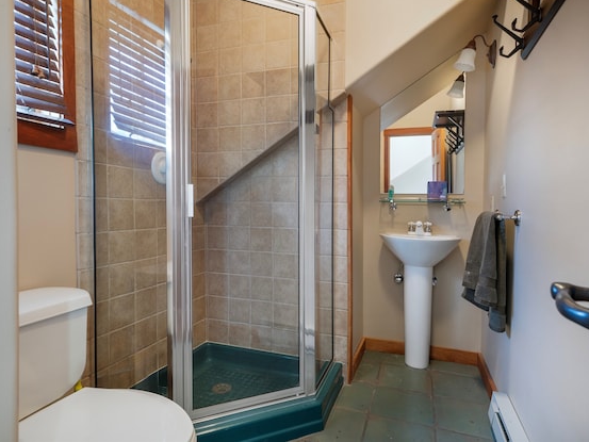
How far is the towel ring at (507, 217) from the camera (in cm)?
150.9
